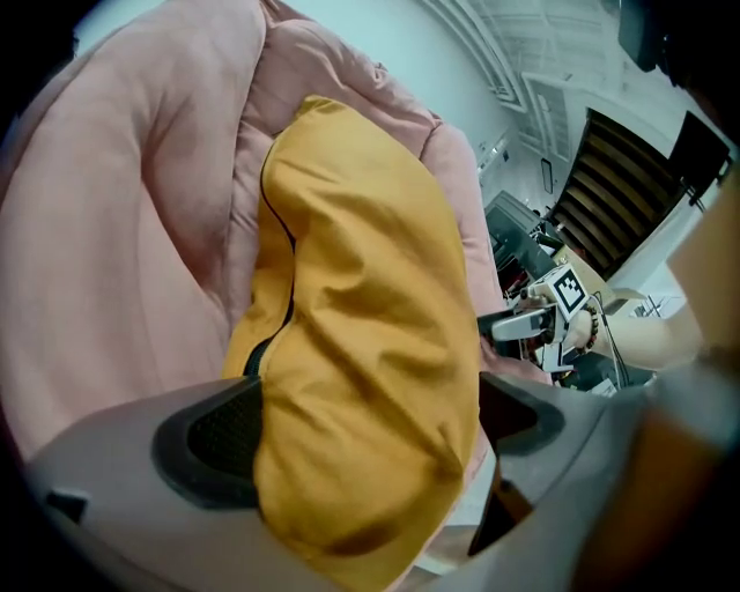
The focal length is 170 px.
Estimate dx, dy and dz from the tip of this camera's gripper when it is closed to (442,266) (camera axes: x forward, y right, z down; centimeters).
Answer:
(4.5, 5.5, -7.8)

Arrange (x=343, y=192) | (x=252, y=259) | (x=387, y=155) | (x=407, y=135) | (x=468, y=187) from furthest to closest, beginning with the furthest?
(x=468, y=187) > (x=407, y=135) > (x=252, y=259) > (x=387, y=155) > (x=343, y=192)

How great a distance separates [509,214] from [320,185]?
189.8 centimetres

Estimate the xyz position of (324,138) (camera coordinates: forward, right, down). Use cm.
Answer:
(11.7, -4.3, -13.2)

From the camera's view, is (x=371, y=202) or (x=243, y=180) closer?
(x=371, y=202)

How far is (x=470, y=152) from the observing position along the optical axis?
0.342m

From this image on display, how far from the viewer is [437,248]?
0.151 meters

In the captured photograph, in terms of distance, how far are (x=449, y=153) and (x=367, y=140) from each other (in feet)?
1.062

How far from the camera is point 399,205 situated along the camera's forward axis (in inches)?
5.22

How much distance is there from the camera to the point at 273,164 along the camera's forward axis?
11.9 cm

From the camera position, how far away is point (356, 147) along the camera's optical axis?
12.6cm

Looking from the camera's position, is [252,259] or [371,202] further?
[252,259]

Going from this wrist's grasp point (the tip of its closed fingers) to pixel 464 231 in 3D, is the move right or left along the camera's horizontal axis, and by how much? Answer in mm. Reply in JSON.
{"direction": "right", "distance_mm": 196}

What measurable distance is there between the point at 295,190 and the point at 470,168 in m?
0.433

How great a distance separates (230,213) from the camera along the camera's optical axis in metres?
0.148

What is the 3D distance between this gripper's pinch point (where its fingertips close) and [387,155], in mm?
189

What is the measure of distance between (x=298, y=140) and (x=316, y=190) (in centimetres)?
6.5

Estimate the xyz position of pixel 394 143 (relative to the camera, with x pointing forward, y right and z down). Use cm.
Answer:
(15.9, 2.2, -16.6)

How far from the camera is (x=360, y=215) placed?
4.71 inches

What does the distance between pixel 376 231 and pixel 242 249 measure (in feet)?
0.488

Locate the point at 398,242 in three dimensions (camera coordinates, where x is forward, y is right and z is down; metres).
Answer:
(0.134, 0.019, -0.040)

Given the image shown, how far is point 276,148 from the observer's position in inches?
4.83

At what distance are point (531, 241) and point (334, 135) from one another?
1146 millimetres

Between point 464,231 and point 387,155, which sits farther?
point 464,231

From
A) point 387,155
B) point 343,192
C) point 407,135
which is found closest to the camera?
point 343,192

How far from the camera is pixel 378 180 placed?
0.131 meters
